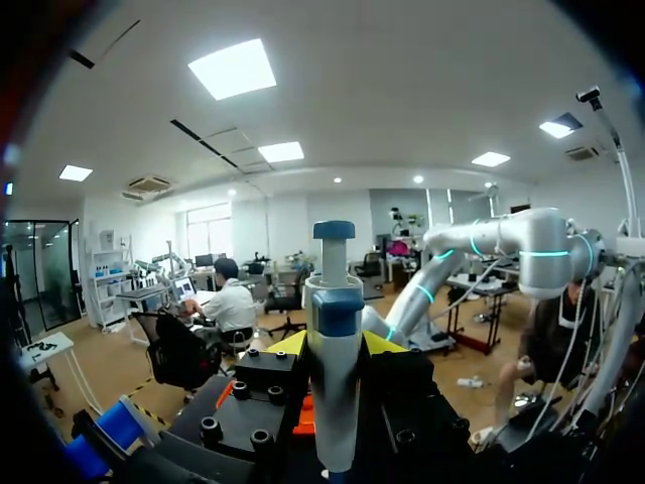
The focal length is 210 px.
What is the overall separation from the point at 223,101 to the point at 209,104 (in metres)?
0.147

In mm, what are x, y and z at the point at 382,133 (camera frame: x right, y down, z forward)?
(662, -1599, 2509)

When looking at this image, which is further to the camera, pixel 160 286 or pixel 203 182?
pixel 203 182

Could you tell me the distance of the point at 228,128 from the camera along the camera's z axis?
1937 mm

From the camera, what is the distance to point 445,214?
5.360m

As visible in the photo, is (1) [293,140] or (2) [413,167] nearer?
(1) [293,140]

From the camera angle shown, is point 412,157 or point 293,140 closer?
point 293,140

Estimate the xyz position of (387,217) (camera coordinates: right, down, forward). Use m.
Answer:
(1.393, -0.905, 5.332)

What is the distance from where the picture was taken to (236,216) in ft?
16.538

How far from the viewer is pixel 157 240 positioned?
405.1 centimetres

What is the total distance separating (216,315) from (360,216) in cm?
433.7

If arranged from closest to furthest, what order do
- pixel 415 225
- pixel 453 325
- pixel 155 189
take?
1. pixel 415 225
2. pixel 453 325
3. pixel 155 189

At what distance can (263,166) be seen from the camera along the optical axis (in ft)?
11.140

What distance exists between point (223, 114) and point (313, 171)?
7.286ft

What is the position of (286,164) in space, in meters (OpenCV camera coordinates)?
(-0.817, -1.546, 3.493)

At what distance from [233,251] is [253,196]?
4.902 ft

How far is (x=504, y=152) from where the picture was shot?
8.304 feet

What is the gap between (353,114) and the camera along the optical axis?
2.030m

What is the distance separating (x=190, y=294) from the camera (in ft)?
6.307

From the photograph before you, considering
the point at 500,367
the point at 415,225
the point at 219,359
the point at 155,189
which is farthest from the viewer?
the point at 155,189

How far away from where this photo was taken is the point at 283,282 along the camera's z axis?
377.4 cm

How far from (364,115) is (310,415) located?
8.537 ft

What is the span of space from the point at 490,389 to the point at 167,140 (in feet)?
13.609
